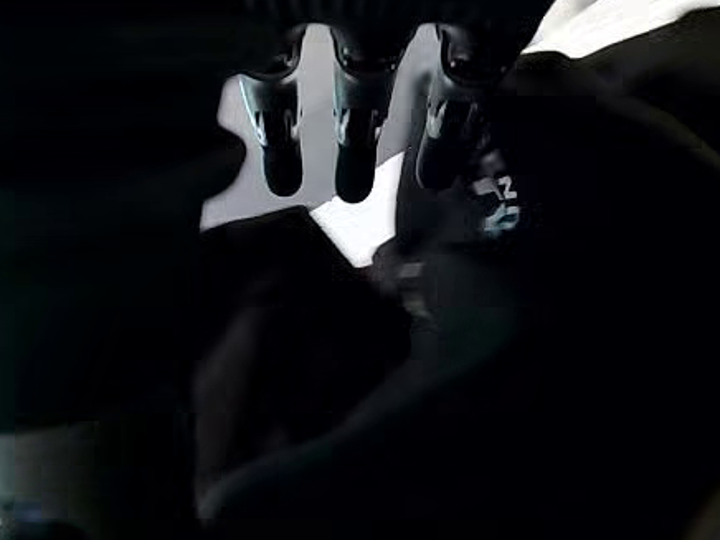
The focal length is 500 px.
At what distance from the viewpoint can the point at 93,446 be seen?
0.252ft

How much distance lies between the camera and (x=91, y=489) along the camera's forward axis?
0.264 ft

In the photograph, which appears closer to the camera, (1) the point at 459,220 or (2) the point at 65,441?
(2) the point at 65,441

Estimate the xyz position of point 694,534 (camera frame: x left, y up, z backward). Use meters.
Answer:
(-0.083, -0.066, -0.127)

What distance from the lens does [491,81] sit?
0.107 m

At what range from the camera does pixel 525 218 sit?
0.577 feet

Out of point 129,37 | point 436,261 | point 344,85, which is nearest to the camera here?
point 129,37

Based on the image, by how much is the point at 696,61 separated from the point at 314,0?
0.799 ft

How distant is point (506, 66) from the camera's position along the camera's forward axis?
0.101 m

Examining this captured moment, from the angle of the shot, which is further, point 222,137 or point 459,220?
point 459,220

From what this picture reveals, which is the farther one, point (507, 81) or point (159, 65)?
point (507, 81)

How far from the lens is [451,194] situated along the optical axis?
192 millimetres

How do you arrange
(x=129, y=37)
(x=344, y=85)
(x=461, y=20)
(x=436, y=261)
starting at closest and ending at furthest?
(x=129, y=37), (x=461, y=20), (x=344, y=85), (x=436, y=261)

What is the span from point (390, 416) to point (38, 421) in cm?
9.6

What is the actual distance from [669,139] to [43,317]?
20.3 centimetres

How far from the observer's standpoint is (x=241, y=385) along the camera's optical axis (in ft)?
0.606

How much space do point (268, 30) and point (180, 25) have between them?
0.039ft

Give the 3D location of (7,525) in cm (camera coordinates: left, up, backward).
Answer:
(6.2, -4.5, -8.1)

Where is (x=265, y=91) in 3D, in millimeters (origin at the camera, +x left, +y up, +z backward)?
(23, 44, -124)

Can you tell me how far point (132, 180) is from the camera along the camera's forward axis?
0.195 feet

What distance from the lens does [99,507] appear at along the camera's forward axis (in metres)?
0.082

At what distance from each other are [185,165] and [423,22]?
41 millimetres

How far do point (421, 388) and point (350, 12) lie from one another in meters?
0.110
